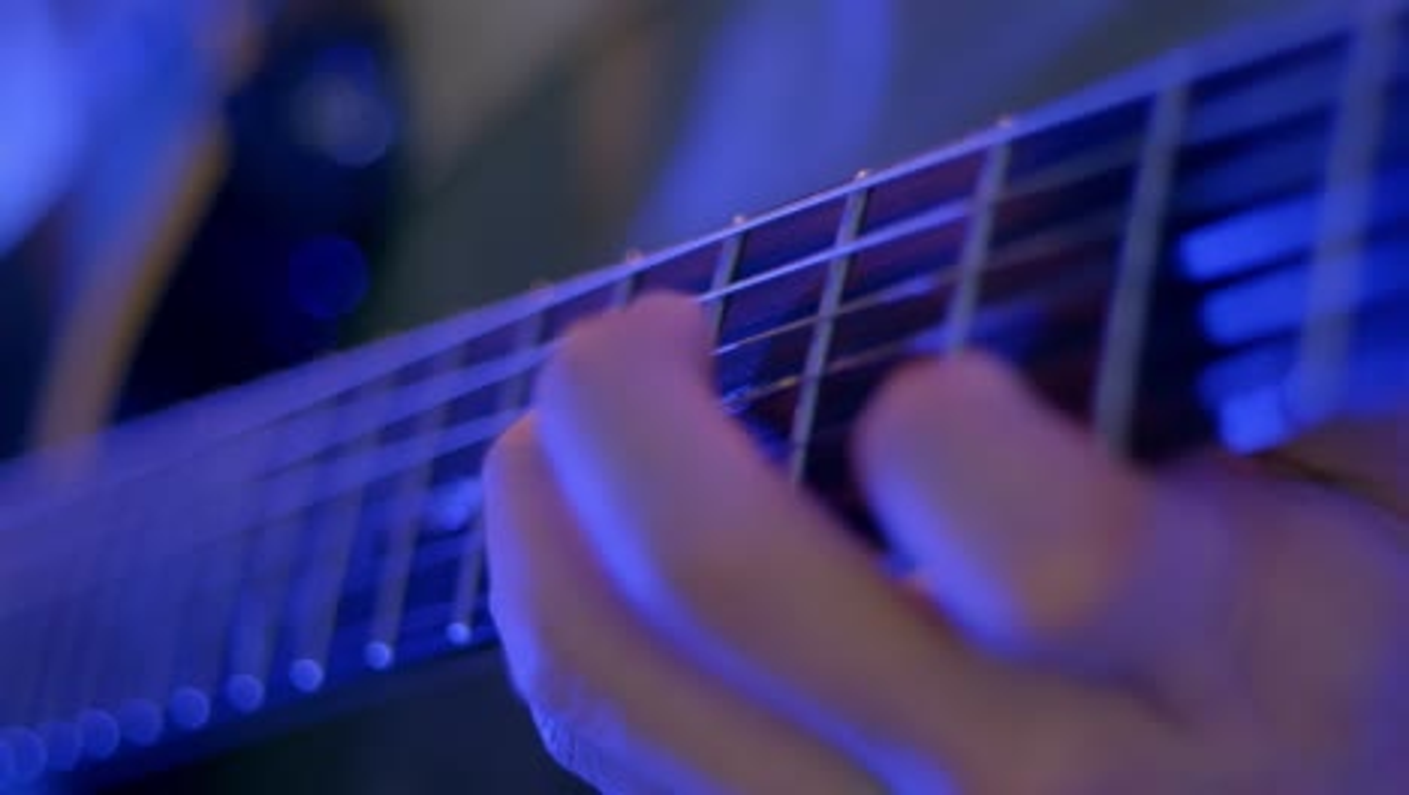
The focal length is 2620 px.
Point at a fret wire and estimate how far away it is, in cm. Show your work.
Location: (1344, 221)
Edge pixels: (1311, 420), (1377, 10)
Size in pixels = √((1377 - 1311)² + (420 - 10)²) = 415 px
True size ≈ 4.4 cm
Depth = focal length × true size / size in pixels = 2620 × 4.4 / 415 = 27.8 cm
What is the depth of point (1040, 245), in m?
0.306
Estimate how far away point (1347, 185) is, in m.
0.280
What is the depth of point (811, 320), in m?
0.340
